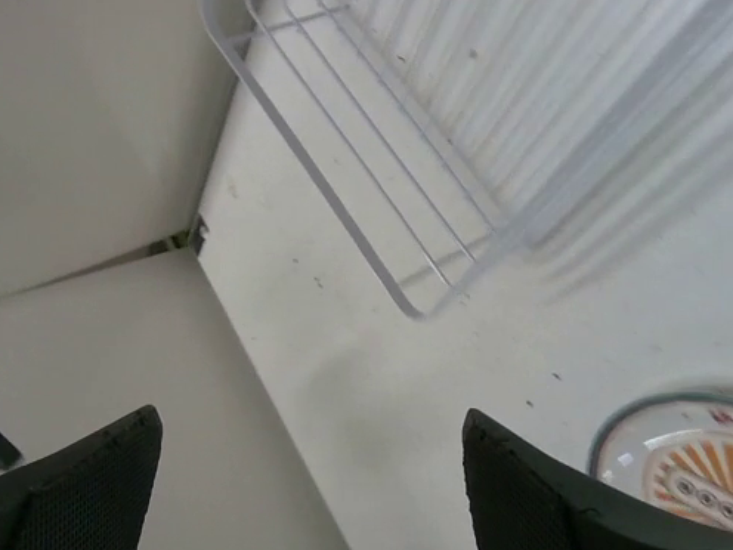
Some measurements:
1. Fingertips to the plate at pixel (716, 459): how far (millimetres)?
335 mm.
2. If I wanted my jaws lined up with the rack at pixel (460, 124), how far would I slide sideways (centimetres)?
Right 9.8 cm.
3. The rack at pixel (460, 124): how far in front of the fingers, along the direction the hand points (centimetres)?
32.6 cm.
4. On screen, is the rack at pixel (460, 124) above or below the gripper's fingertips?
Above.
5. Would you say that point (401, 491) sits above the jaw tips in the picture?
No.
